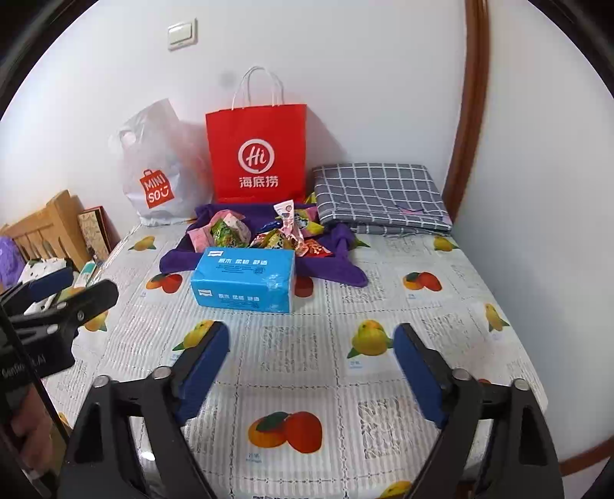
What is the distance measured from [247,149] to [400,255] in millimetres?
405

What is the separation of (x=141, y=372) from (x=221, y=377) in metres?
0.128

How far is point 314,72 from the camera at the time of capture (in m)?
0.444

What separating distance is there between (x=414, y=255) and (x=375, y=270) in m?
0.111

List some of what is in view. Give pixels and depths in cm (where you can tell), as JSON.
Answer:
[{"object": "tissue pack", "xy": [245, 280], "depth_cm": 32.0}, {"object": "snacks", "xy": [278, 240], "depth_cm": 39.2}, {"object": "wooden headboard", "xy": [46, 218]}]

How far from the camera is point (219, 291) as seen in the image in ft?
1.070

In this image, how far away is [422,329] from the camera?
1.058 ft

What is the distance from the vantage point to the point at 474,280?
1.315 feet

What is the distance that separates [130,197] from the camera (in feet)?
1.585

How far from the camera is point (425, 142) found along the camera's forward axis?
1.858 ft

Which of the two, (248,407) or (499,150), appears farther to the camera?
(499,150)

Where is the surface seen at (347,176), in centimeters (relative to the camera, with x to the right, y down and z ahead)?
(9.5, -22.5, 59.7)

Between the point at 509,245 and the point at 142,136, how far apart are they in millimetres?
904

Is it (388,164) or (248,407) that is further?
(388,164)

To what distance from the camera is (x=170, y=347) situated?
27.9 centimetres

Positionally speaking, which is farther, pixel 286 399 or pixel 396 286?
pixel 396 286

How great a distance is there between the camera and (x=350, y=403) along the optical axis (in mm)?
239

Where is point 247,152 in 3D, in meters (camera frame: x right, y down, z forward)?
(-0.145, -0.243, 0.479)
